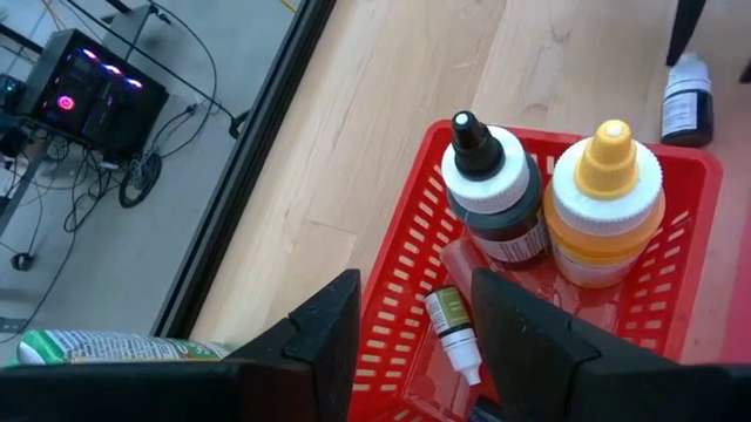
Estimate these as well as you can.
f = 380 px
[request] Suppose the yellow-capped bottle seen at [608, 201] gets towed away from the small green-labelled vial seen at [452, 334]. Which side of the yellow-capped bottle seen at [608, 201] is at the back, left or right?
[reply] left
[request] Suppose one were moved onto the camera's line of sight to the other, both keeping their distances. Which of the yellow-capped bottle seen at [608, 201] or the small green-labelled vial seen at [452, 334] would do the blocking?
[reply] the yellow-capped bottle
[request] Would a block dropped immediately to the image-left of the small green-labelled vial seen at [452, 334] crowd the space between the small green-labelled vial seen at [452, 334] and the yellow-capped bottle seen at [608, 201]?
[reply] no
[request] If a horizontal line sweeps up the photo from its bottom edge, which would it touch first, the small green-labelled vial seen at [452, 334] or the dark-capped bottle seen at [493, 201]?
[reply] the small green-labelled vial
